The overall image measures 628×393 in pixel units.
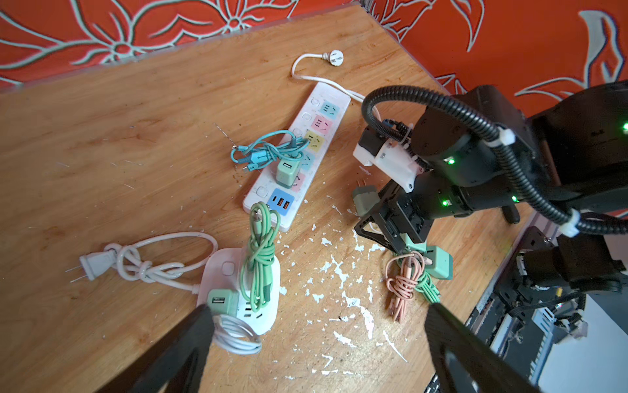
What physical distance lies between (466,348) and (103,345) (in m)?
0.37

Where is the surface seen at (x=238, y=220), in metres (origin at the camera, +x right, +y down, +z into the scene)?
(-0.127, 0.047, 0.348)

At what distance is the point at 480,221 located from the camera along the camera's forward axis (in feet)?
1.51

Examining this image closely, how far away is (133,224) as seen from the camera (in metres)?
0.31

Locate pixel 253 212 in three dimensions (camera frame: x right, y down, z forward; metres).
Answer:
(-0.064, 0.021, 0.216)

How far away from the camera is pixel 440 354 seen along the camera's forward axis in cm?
8.4

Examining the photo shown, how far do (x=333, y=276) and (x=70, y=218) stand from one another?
373 millimetres

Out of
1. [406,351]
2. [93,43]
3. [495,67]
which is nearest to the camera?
[406,351]

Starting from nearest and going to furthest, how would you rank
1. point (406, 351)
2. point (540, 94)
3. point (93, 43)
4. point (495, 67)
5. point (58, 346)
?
point (58, 346)
point (406, 351)
point (93, 43)
point (540, 94)
point (495, 67)

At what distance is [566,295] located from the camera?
42.8 centimetres

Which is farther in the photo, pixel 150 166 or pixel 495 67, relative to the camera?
pixel 495 67

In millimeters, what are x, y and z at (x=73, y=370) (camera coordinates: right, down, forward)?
(-272, 187, 244)

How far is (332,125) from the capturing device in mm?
429

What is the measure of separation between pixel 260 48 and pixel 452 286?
0.60 metres

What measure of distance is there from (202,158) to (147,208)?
0.349 feet

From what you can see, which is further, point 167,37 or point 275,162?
point 167,37

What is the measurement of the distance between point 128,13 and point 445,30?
74.4cm

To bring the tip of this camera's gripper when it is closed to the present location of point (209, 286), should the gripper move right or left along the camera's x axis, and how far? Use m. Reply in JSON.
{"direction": "left", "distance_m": 0.138}

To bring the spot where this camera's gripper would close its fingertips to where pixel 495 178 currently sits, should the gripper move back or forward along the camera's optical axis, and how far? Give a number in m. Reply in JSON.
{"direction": "forward", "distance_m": 0.109}

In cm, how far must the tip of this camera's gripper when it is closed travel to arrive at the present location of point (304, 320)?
25.4

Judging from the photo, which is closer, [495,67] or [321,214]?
[321,214]

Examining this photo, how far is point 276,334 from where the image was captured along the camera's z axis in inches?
11.83

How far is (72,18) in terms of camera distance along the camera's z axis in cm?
35.3

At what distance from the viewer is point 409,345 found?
33.5cm

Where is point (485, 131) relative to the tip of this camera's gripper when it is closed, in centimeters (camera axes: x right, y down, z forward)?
(11.4, -8.7, 5.7)

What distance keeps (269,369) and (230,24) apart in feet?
2.10

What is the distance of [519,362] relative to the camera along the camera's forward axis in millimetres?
362
